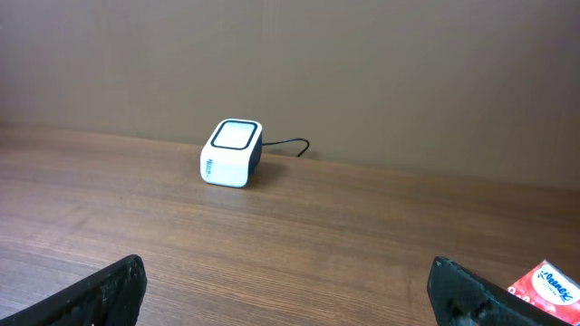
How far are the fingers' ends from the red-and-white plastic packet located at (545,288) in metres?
0.281

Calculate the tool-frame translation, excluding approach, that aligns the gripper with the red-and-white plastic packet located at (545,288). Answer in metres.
0.221 to the right; 0.132 down

